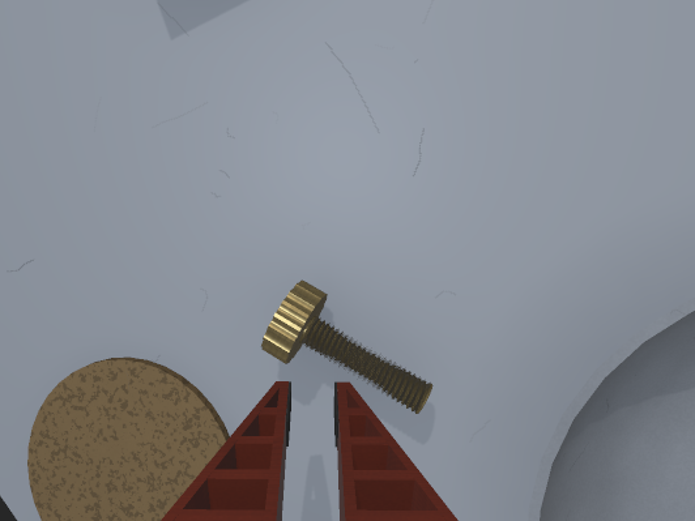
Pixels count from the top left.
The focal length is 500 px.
[request] how far forward must the claw go to be level with the coaster @ [116, 457]
a: 3 centimetres b: 2 centimetres
[reply] a: 3 centimetres
[request] How far ahead along the tool axis is the bolt @ [336, 347] from the TCP?
a: 2 centimetres b: 3 centimetres
[reply] a: 2 centimetres
[request] Is the pointing axis of your fingers within 5.1 centimetres of the coaster @ [116, 457]?
a: Yes b: No
[reply] b: No
